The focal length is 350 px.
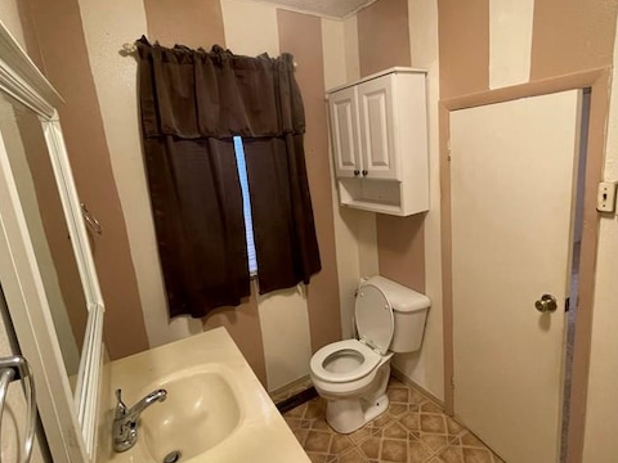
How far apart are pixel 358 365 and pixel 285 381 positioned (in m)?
0.54

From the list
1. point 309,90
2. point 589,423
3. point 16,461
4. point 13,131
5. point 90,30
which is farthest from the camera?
point 309,90

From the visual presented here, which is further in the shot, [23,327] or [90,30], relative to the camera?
[90,30]

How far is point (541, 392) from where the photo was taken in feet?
4.58

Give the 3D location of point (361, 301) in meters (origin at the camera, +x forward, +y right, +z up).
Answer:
(2.20, 0.34, -0.44)

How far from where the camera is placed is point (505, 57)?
1290 mm

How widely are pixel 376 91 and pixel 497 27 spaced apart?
1.91 feet

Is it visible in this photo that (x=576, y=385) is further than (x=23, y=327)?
Yes

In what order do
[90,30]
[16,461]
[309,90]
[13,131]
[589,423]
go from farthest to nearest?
[309,90]
[90,30]
[589,423]
[13,131]
[16,461]

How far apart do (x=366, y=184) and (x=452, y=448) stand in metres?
1.54

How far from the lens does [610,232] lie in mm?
1085

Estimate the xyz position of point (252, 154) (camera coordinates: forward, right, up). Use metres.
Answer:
(1.95, -0.29, 0.42)

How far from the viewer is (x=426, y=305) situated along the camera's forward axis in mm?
1904

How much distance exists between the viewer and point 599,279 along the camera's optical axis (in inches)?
45.2

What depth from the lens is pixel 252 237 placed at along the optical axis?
206 cm

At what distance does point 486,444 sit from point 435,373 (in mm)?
406

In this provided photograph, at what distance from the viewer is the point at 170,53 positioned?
169 centimetres

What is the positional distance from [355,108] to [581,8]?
3.41ft

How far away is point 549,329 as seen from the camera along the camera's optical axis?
4.32ft

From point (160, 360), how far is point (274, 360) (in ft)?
2.81

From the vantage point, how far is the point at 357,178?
208 cm

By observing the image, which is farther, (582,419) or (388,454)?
(388,454)

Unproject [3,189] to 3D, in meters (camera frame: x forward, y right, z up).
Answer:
(0.57, -0.44, 0.06)
